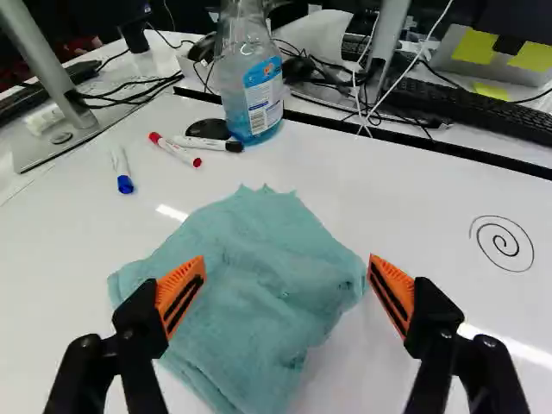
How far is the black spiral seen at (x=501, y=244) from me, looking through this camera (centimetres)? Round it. 25
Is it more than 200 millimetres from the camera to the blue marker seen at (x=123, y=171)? Yes.
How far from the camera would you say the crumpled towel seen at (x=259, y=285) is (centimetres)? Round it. 19
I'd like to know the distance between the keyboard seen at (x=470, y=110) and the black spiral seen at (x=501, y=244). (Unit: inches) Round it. 11
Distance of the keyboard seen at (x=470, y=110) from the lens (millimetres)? 380
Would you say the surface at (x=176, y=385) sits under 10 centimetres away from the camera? No.
